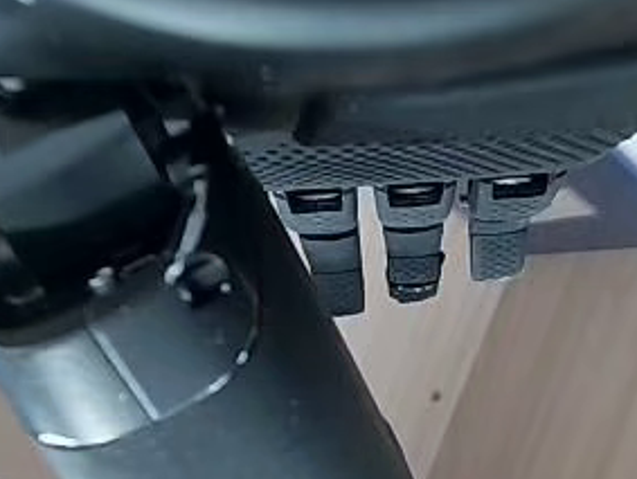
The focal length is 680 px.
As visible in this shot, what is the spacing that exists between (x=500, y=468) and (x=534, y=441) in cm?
4.0

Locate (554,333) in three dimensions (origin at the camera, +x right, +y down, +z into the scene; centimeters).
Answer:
(21.7, 8.7, 61.7)

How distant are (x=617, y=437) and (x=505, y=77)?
0.540 metres

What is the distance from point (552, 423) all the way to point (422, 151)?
558 mm

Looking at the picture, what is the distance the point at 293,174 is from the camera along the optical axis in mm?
80

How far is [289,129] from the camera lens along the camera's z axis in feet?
0.209

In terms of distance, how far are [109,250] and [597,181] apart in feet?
1.830

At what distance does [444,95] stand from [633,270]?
595 mm

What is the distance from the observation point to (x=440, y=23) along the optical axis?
0.051m

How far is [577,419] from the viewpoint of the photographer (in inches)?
21.81

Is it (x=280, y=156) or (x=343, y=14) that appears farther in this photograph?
(x=280, y=156)

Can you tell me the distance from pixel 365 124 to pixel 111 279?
2.6 cm

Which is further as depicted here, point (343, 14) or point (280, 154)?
point (280, 154)

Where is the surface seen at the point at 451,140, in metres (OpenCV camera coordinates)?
(0.013, -0.009, 0.068)

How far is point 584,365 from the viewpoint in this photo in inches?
22.69

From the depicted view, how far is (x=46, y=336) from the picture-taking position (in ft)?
0.175

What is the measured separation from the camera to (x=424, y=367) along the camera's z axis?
0.638 meters

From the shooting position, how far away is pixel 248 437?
5.9 cm

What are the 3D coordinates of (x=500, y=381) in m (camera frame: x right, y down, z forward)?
(0.173, 0.134, 0.630)

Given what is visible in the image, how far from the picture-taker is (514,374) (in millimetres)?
623
